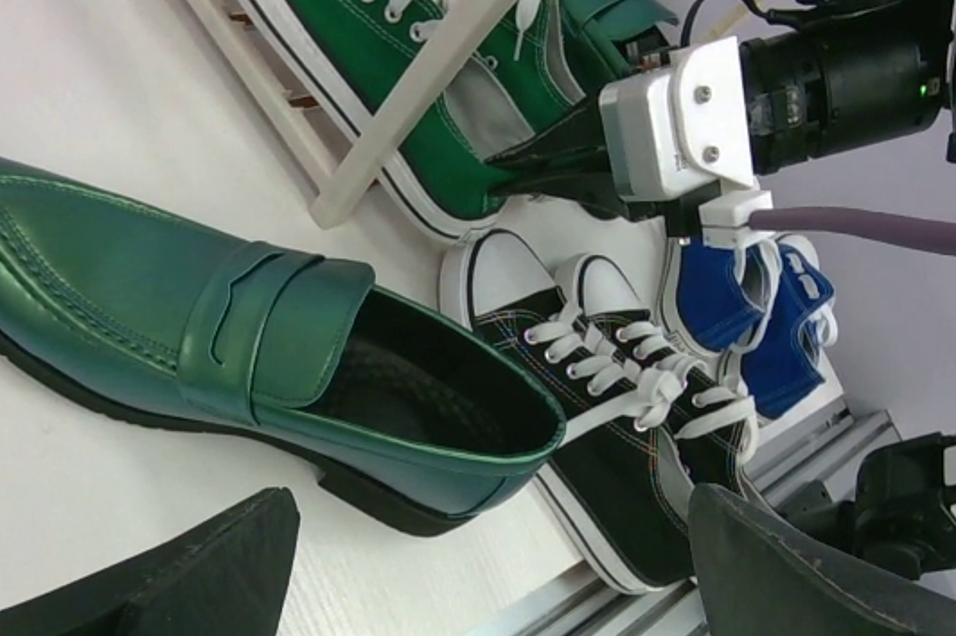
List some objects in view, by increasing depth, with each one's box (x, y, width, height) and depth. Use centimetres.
1. black canvas sneaker: [440, 230, 317, 363], 40.7 cm
2. blue sneaker: [661, 239, 119, 119], 54.3 cm
3. blue sneaker: [719, 235, 118, 185], 56.6 cm

